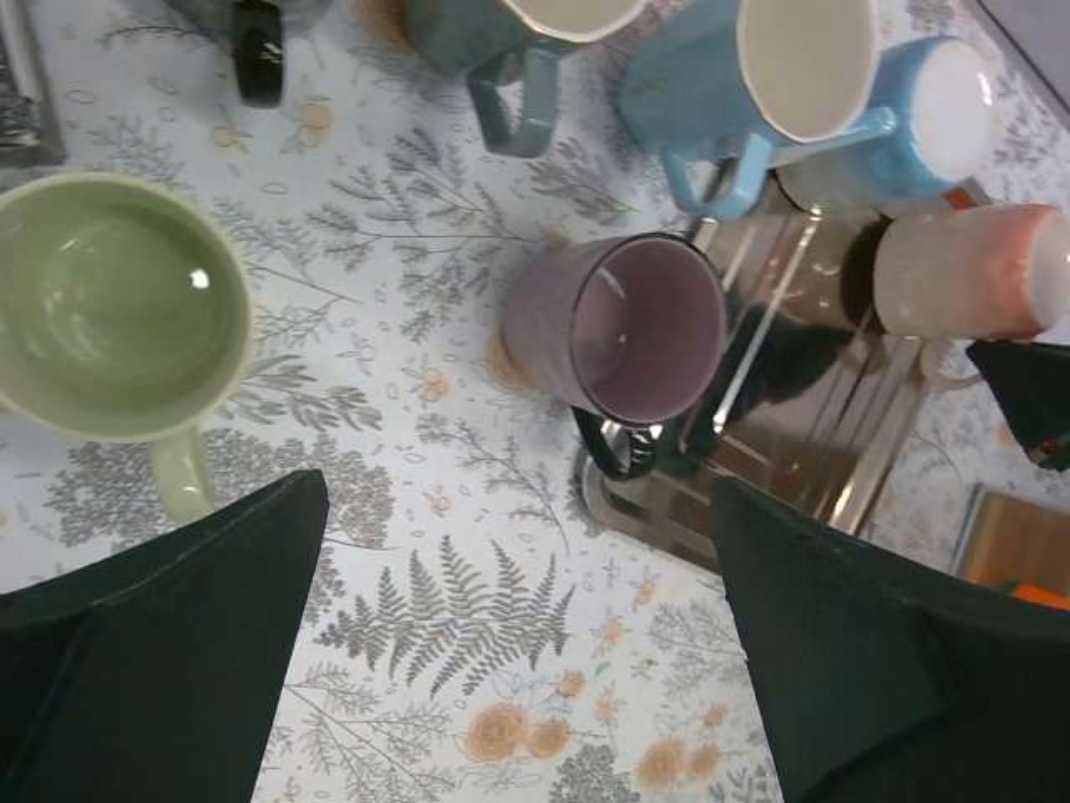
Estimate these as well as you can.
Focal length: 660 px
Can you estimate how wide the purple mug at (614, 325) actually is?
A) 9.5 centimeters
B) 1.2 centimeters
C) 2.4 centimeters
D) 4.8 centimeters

A

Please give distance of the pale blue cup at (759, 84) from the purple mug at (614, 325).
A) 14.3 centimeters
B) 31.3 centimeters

A

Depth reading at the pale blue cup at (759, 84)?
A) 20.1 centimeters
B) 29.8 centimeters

B

